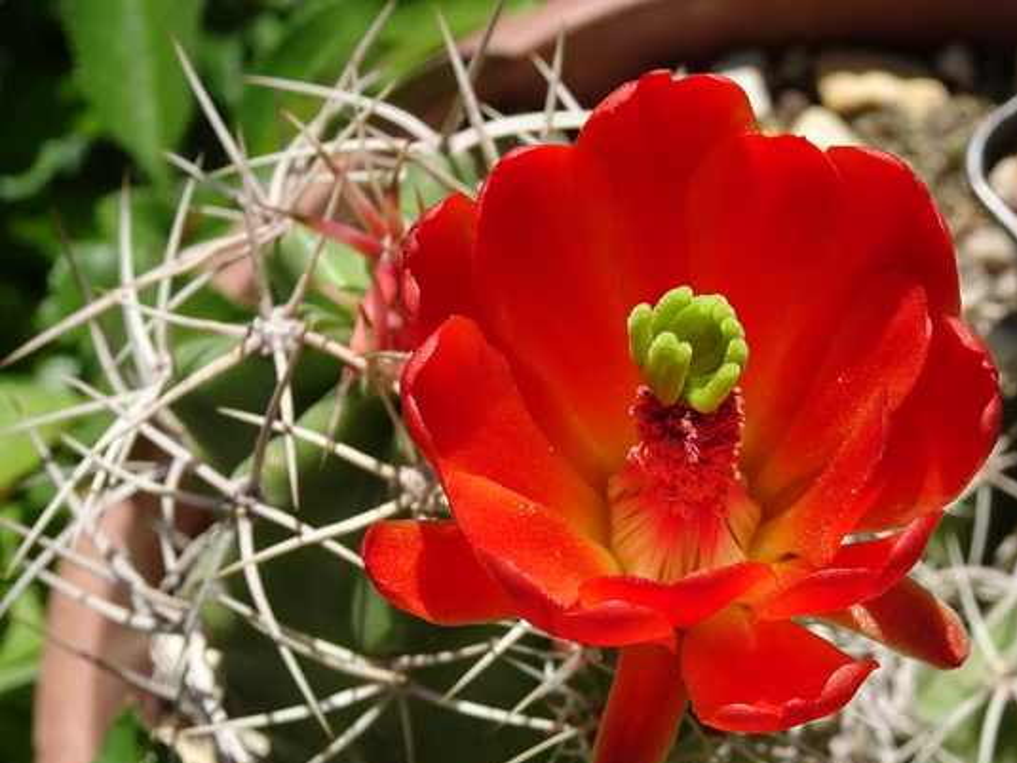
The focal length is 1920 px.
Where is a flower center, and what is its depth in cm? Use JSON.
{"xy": [683, 442], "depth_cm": 14.9}
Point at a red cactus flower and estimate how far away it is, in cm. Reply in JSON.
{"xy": [689, 410], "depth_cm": 14.9}
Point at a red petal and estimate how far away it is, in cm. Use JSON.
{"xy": [561, 299], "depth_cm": 15.2}
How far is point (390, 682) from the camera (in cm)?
16.8
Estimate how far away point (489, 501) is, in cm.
14.2
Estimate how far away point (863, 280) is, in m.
0.147
